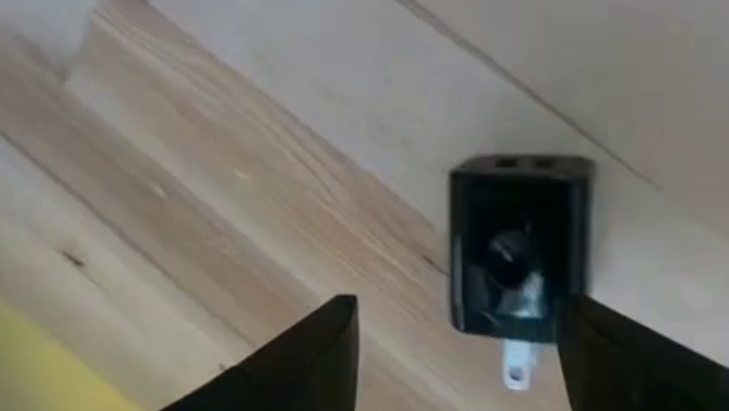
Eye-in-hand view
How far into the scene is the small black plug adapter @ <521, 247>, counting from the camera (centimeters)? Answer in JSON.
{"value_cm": 12}
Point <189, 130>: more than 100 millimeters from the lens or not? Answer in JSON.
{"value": true}
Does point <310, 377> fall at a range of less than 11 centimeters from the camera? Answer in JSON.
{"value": true}
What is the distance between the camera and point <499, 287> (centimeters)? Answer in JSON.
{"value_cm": 13}
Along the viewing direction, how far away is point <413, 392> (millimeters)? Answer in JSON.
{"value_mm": 180}
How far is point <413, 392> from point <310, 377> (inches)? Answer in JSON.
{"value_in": 5}
